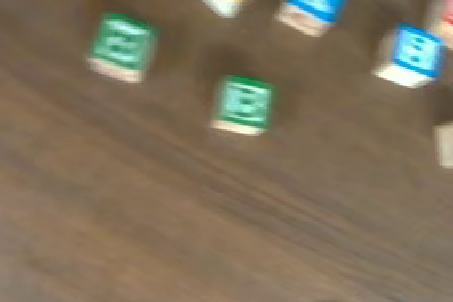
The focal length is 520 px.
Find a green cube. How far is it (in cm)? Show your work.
Position in the image: (244, 95)
Endpoints: (218, 101), (270, 110)
Size in the image = √((270 − 218)² + (110 − 101)²) = 53 px
Real size ≈ 3.4 cm
Depth = focal length × real size / size in the image = 520 × 3.4 / 53 = 33.4 cm
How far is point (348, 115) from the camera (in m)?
0.377
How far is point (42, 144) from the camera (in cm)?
33.6
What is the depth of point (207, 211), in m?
0.353
